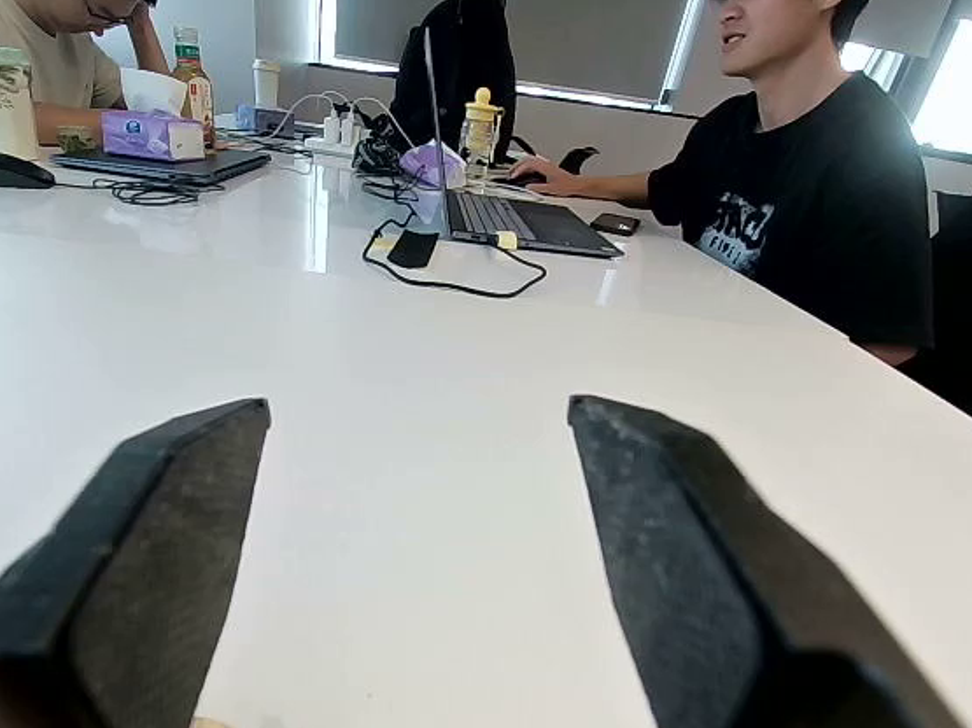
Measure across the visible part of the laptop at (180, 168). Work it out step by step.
True span ≈ 27.9 cm
Opposite edges: (76, 168), (258, 168)
Span in the image = 258 − 76 = 182 px
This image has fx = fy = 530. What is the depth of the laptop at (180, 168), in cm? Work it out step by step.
Depth = focal length × true span ÷ span in the image = 530 × 27.9 ÷ 182 = 81.2 cm
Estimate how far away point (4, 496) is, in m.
0.224
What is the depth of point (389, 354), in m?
0.390
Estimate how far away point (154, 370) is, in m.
0.328
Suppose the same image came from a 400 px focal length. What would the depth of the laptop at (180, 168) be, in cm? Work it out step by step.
Depth = focal length × true span ÷ span in the image = 400 × 27.9 ÷ 182 = 61.3 cm
